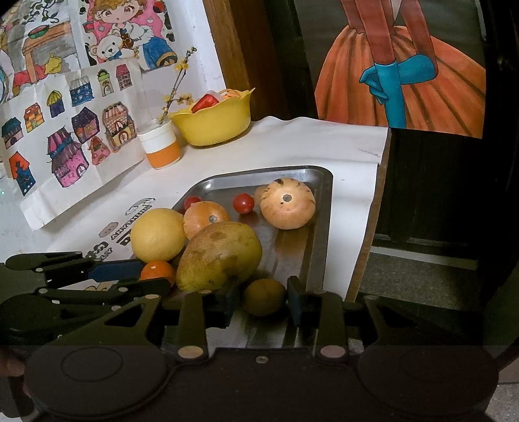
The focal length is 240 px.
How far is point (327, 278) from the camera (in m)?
0.186
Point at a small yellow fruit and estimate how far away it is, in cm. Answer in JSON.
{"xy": [264, 297], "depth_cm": 13.8}
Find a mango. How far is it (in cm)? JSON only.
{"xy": [218, 256], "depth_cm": 16.3}
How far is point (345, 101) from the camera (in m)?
0.685
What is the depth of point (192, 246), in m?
0.174
